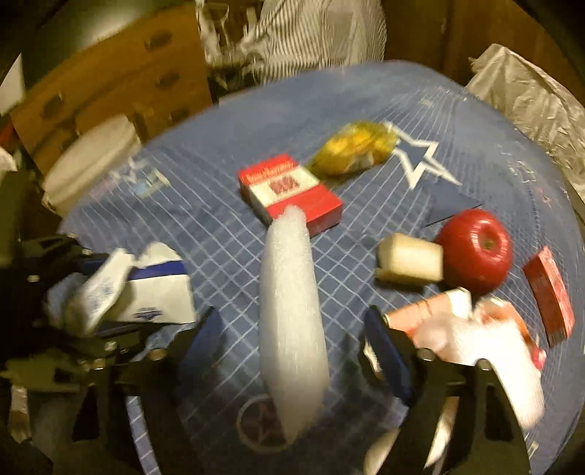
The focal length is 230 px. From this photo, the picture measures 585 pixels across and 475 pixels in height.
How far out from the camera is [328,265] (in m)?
0.179

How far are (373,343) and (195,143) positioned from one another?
0.311 meters

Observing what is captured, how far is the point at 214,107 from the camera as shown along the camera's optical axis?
329 millimetres

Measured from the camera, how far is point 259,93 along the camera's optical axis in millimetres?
350

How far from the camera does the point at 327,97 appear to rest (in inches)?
13.48

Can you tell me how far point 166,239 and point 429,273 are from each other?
9.04 inches

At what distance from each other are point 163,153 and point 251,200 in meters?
0.182

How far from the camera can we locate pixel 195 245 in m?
0.187

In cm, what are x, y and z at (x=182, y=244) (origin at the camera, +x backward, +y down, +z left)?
(-18.8, -0.5, 10.0)

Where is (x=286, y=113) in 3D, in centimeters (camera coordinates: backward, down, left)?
(-30.5, -21.3, 0.9)

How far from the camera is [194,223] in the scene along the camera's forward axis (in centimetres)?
19.9

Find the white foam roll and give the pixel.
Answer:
[291, 311]

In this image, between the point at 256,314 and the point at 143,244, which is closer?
the point at 256,314

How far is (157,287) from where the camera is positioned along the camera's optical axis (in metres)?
0.149

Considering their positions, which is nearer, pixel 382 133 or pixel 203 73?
pixel 382 133

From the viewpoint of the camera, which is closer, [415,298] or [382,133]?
[415,298]

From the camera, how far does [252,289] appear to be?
0.551ft
